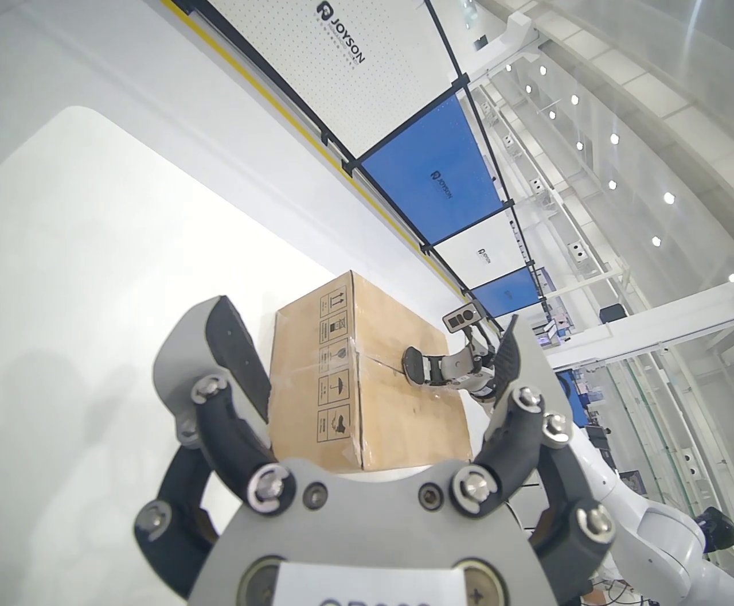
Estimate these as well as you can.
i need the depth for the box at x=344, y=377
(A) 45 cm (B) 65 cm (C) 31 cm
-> (C)
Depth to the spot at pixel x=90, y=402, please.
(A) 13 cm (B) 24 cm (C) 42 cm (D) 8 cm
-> (B)
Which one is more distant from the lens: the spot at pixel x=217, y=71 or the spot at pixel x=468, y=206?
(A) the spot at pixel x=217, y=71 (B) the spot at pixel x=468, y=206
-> (B)
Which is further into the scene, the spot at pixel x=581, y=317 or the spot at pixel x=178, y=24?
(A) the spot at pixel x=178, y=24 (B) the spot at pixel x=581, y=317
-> (B)
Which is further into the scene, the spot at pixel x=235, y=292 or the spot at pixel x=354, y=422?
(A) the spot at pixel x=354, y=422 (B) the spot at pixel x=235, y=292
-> (B)
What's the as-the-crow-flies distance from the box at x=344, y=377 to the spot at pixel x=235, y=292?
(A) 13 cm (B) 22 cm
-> (B)
